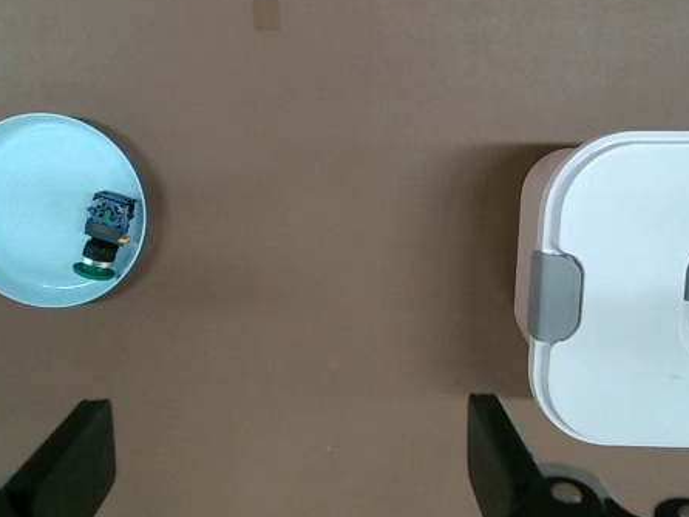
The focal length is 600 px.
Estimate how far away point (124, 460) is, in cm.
61.2
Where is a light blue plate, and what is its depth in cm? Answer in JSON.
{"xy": [27, 178], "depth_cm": 56.8}
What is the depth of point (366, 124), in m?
0.565
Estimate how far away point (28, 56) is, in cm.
55.5
